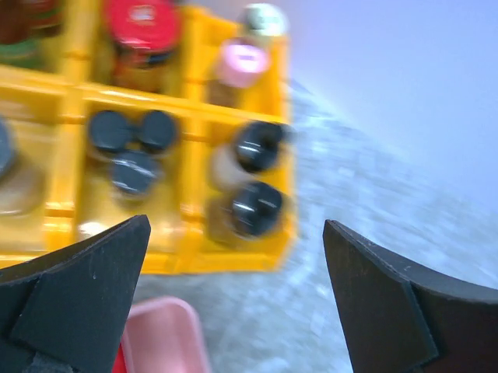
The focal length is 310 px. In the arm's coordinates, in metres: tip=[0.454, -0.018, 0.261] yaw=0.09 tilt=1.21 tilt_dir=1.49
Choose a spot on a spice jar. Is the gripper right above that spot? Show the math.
Spice jar: pixel (144, 26)
Going straight down, the gripper lands at: (163, 253)
Offset right in the image: about -0.053 m
Offset up in the image: about 0.192 m
Image right, in the arm's axes = (cos(yaw), sin(yaw)) = (cos(0.09), sin(0.09)) = (0.996, 0.090)
Image up, in the arm's axes = (-sin(yaw), cos(yaw)) = (-0.090, 0.996)
Move = offset right * image right + offset up * image up = -0.053 * (0.996, 0.090) + 0.192 * (-0.090, 0.996) = (-0.070, 0.186) m
Goal = tip + move = (0.454, -0.018) + (-0.070, 0.186) = (0.384, 0.168) m
Length of the move = sqrt((-0.070)^2 + 0.186^2) = 0.199 m
Lined up (within 0.02 m)? 0.199 >= 0.02, so no
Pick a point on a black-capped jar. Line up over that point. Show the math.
Black-capped jar: pixel (246, 214)
Going straight down, the gripper lands at: (163, 253)
Offset right in the image: about 0.065 m
Offset up in the image: about 0.036 m
Image right, in the arm's axes = (cos(yaw), sin(yaw)) = (cos(0.09), sin(0.09)) = (0.996, 0.090)
Image up, in the arm's axes = (-sin(yaw), cos(yaw)) = (-0.090, 0.996)
Move = offset right * image right + offset up * image up = 0.065 * (0.996, 0.090) + 0.036 * (-0.090, 0.996) = (0.062, 0.042) m
Goal = tip + move = (0.454, -0.018) + (0.062, 0.042) = (0.516, 0.024) m
Length of the move = sqrt(0.062^2 + 0.042^2) = 0.075 m
Lined up already (within 0.02 m)? 0.075 >= 0.02, so no
